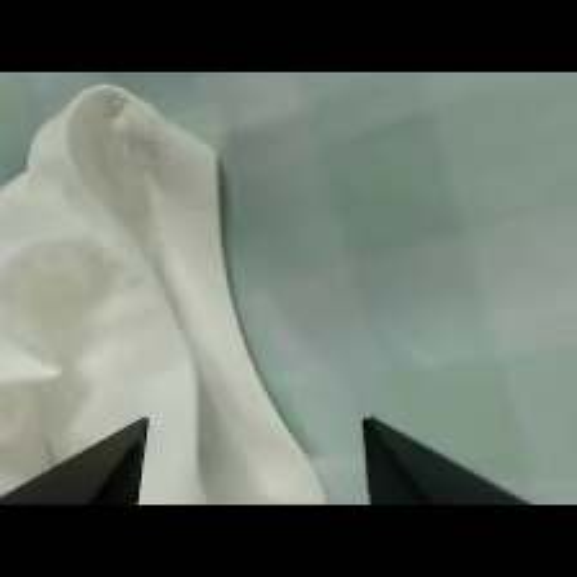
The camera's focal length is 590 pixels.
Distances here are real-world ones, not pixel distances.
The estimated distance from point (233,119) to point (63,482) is 140 millimetres.
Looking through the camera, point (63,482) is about 140 millimetres away.
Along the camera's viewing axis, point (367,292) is 210 millimetres out.
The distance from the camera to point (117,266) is 260 millimetres.
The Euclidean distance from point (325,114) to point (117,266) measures 114 millimetres.
